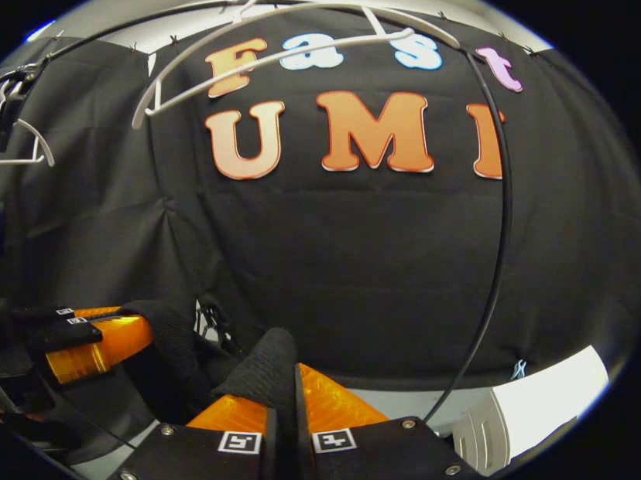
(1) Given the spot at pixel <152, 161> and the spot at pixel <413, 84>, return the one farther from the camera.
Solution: Looks like the spot at pixel <152, 161>.
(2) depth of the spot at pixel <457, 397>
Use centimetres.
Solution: That's 85.8 centimetres.
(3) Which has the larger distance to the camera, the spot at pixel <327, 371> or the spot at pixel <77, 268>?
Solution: It would be the spot at pixel <327, 371>.
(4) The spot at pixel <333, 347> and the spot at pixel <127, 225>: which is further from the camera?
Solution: Looks like the spot at pixel <333, 347>.
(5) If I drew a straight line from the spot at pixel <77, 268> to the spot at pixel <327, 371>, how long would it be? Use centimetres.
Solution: The distance is about 115.4 centimetres.
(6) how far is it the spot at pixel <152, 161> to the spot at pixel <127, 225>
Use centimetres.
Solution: Somewhere around 34.3 centimetres.
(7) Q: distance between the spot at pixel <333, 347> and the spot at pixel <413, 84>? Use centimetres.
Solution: 117.9 centimetres
